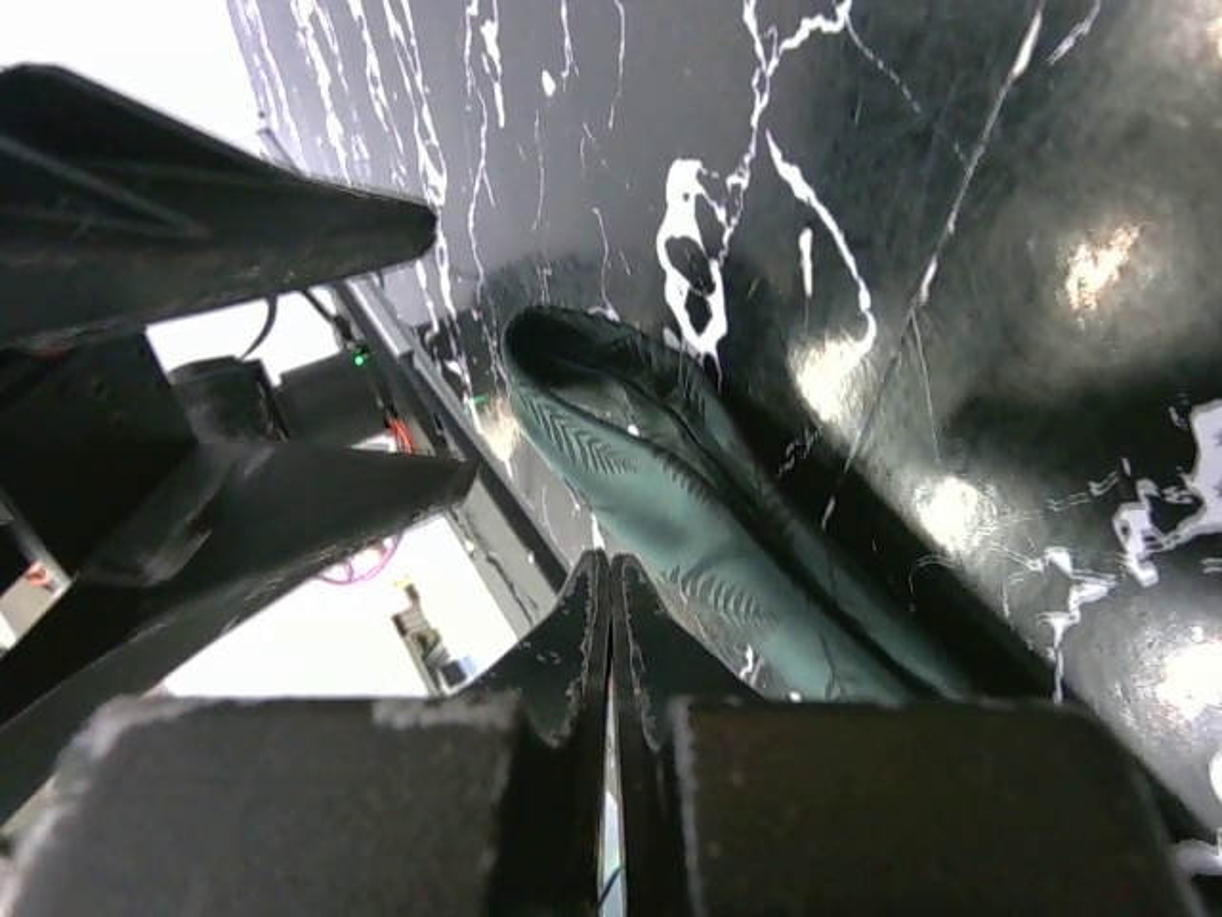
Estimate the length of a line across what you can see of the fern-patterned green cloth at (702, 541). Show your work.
Physical size ~ 3.2 cm
Endpoints: (663, 576), (770, 482)
Size in the image = sqrt((770 - 663)**2 + (576 - 482)**2) = 142 px
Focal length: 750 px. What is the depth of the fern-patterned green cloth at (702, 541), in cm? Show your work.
Depth = focal length * physical size / size in the image = 750 * 3.2 / 142 = 16.9 cm
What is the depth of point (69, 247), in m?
0.115
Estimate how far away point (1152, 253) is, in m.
0.081
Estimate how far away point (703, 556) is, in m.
0.159
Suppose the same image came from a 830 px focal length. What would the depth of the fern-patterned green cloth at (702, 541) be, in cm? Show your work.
Depth = focal length * physical size / size in the image = 830 * 3.2 / 142 = 18.7 cm
